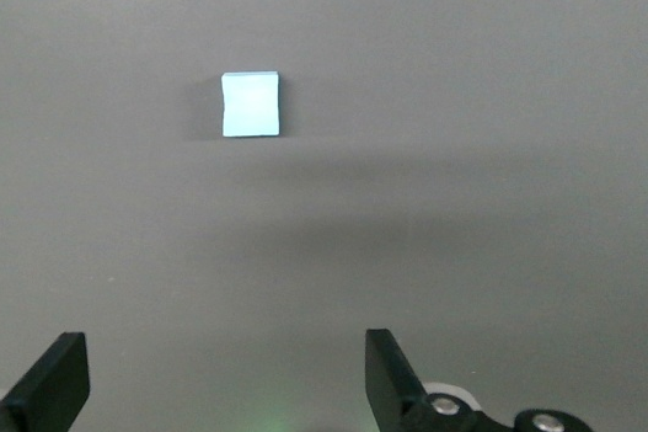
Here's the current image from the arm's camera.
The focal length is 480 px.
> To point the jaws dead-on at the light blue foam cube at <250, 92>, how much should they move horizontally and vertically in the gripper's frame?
0.1 in right, 4.8 in up
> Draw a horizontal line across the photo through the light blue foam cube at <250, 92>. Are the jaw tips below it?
yes
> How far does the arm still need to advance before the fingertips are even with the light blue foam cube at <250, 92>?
13.0 in
